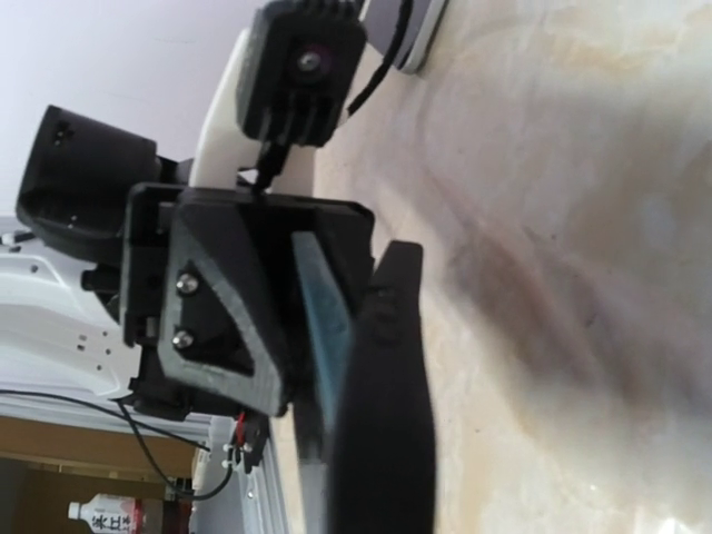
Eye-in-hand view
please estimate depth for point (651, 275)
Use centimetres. 15.0 centimetres or so.
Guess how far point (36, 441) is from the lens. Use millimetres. About 1618 millimetres from the camera.
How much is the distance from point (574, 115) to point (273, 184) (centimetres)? I get 12.1 centimetres.
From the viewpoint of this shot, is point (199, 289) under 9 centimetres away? no
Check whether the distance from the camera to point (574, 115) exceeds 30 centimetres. no
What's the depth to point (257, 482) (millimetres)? Around 542 millimetres.
